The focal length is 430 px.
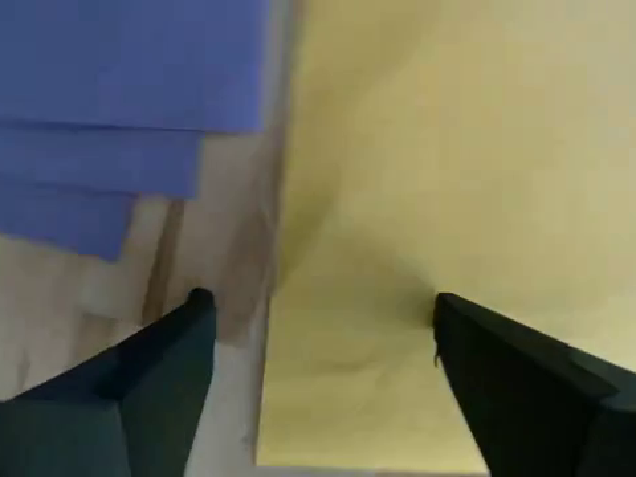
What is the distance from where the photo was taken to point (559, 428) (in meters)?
0.067

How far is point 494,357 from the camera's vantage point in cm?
8.2

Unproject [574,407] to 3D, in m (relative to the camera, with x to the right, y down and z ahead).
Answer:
(0.037, 0.025, 0.064)

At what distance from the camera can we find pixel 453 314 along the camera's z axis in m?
0.096

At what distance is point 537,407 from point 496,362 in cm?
1.1

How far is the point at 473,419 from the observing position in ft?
0.298

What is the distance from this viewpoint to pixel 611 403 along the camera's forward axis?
6.0 centimetres

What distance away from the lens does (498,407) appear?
0.267 feet

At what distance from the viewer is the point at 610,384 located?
65 millimetres

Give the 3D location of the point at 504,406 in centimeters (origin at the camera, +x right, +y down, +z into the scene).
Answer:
(3.4, 3.1, 8.0)

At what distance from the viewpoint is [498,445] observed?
0.082 m

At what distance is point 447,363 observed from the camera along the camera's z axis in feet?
0.329

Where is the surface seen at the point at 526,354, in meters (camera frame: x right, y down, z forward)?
(0.035, 0.020, 0.075)
